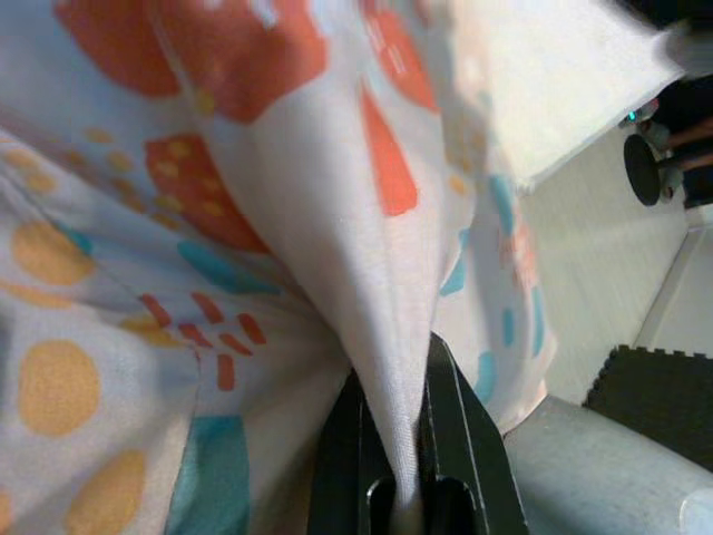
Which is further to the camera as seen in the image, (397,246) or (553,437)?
(553,437)

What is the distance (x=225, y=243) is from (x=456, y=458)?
0.194 ft

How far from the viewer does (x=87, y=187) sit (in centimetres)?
9.0

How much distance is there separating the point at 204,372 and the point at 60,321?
26 mm

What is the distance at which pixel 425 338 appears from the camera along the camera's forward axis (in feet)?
0.246

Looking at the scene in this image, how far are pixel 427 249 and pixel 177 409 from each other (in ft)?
0.174

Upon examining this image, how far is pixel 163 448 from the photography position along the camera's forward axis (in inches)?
3.07

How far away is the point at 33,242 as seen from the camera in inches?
3.27

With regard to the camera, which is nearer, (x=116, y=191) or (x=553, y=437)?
(x=116, y=191)

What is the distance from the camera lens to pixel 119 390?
0.252 ft

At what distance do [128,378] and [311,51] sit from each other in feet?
0.205

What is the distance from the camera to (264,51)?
2.72 inches

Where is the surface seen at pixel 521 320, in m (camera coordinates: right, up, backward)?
(0.051, -0.017, -0.141)

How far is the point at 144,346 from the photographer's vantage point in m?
0.084

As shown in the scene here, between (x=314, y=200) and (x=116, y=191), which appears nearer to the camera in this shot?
(x=314, y=200)

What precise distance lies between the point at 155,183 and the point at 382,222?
5.0 centimetres

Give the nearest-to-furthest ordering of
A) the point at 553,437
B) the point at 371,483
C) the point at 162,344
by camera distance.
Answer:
the point at 371,483 → the point at 162,344 → the point at 553,437

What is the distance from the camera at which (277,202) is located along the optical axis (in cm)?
7.2

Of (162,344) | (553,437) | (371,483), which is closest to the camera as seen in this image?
(371,483)

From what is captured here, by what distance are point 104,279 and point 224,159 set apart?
0.034m

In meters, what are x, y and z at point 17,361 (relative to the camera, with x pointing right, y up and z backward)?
(-0.052, -0.015, -0.068)

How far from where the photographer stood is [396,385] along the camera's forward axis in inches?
2.66

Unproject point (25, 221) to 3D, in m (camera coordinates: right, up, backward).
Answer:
(-0.062, 0.008, -0.084)
